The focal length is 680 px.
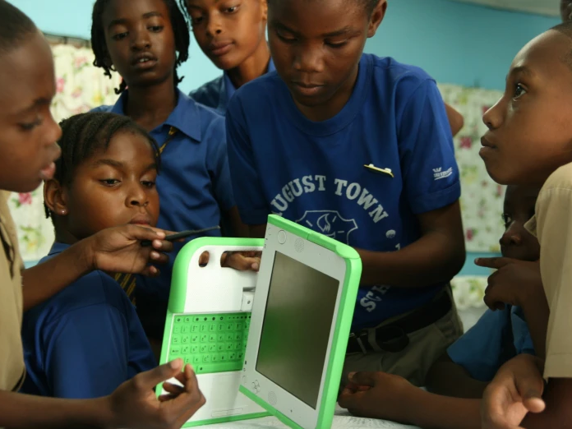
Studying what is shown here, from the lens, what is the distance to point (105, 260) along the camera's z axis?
1043 mm

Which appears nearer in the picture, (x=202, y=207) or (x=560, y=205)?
(x=560, y=205)

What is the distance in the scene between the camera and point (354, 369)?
4.28 ft

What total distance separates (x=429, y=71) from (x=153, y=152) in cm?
284

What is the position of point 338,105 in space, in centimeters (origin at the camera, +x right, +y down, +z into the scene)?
(10, -20, 125)

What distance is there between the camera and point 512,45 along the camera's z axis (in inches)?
161

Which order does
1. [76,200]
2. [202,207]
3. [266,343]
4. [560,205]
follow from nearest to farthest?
[560,205] → [266,343] → [76,200] → [202,207]

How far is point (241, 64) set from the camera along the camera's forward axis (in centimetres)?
169

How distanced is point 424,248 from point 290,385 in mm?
392

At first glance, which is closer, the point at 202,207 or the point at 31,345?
the point at 31,345

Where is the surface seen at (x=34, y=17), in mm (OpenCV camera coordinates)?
(-1076, -841, 2866)

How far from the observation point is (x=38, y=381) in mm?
1000

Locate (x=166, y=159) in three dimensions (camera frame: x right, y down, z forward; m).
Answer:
(-0.27, -0.12, 1.51)

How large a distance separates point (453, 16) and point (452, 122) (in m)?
2.47

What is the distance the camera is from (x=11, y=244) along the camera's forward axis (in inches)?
33.1

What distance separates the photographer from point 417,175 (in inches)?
47.7

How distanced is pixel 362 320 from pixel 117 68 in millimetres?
831

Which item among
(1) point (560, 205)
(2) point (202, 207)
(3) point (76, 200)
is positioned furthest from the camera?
(2) point (202, 207)

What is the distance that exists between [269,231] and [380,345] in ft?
1.38

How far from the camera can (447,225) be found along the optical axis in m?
1.22

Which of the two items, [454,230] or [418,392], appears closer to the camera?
[418,392]

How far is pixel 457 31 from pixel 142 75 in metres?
2.81

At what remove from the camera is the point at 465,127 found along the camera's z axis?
12.6 ft
